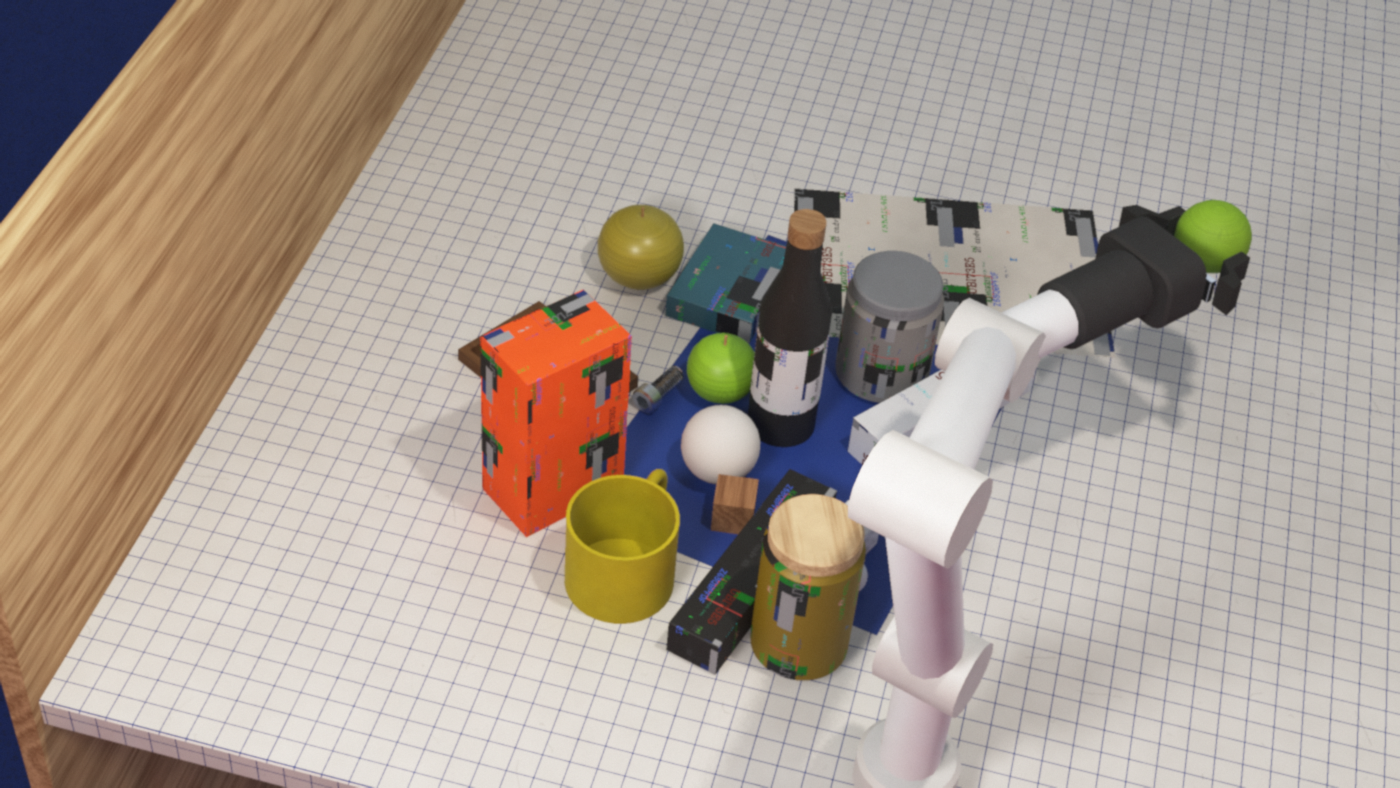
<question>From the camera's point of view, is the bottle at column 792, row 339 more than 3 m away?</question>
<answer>No</answer>
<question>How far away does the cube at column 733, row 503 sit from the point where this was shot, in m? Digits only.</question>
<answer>1.7</answer>
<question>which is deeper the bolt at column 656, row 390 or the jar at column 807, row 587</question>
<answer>bolt</answer>
